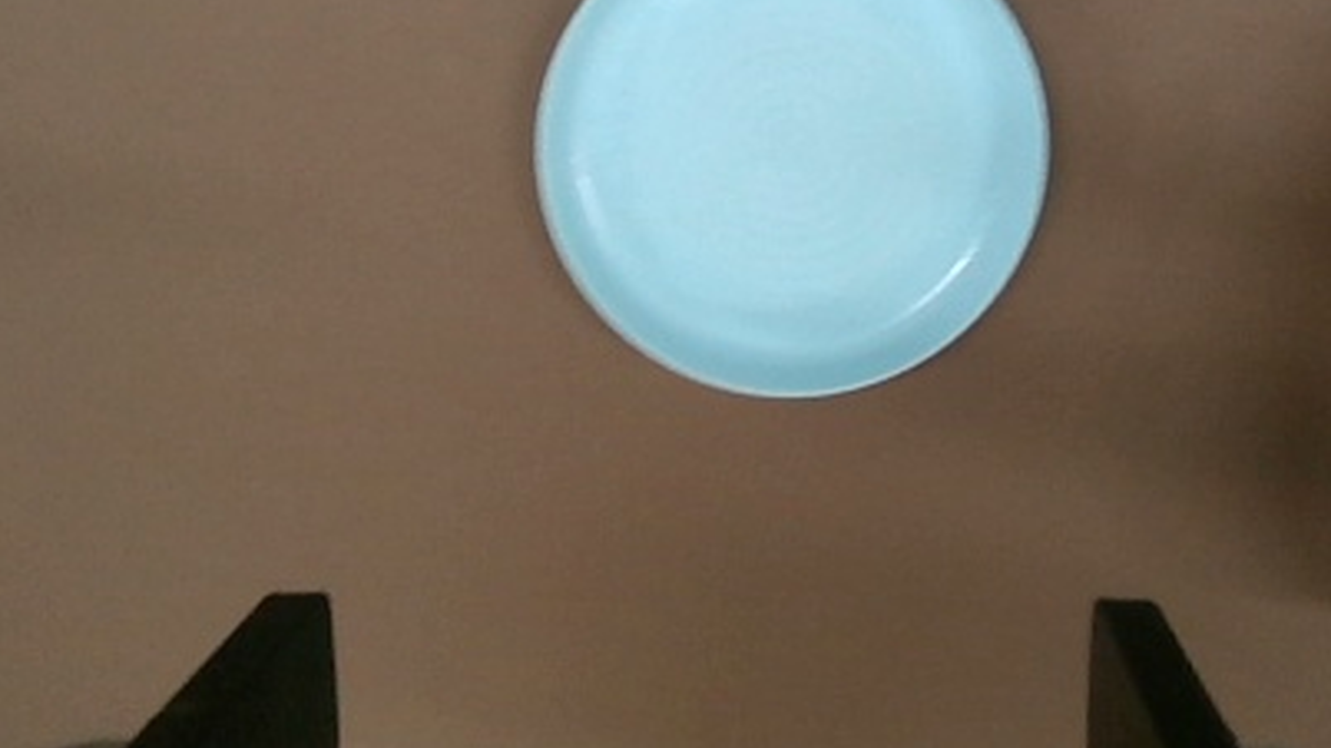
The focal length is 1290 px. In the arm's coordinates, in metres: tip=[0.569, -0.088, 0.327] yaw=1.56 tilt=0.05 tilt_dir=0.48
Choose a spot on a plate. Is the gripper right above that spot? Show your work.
Plate: pixel (792, 104)
Going straight down, the gripper lands at: (746, 239)
Offset right in the image ≈ 0.018 m
Offset up in the image ≈ 0.051 m
Image right, in the arm's axes = (cos(yaw), sin(yaw)) = (cos(1.56), sin(1.56)) = (0.011, 1.000)
Image up, in the arm's axes = (-sin(yaw), cos(yaw)) = (-1.000, 0.011)
Move = offset right * image right + offset up * image up = 0.018 * (0.011, 1.000) + 0.051 * (-1.000, 0.011) = (-0.051, 0.019) m
Target = tip + move = (0.569, -0.088) + (-0.051, 0.019) = (0.518, -0.069) m
Distance to move = sqrt((-0.051)^2 + 0.019^2) = 0.054 m
Lined up (within 0.02 m)? 0.054 >= 0.02, so no
